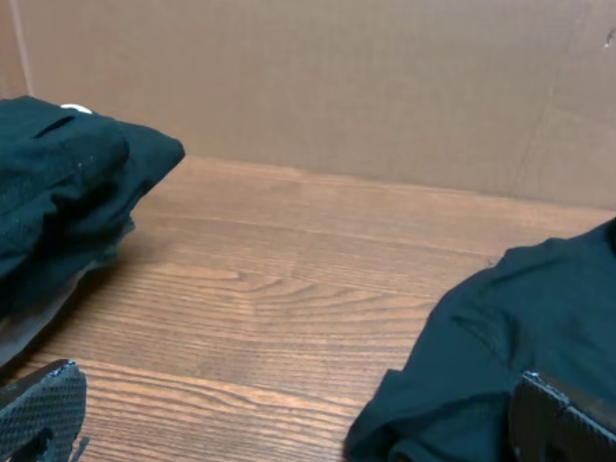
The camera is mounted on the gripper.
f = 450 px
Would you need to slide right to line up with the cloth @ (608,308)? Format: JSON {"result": true}
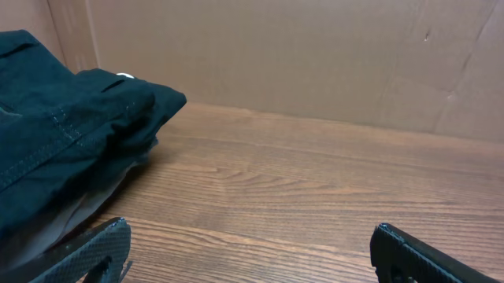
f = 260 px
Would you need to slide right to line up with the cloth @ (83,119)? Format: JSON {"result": false}
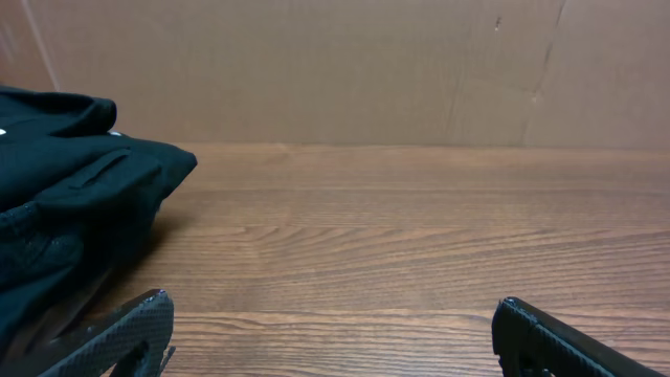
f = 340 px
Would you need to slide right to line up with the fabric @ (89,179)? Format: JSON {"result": false}
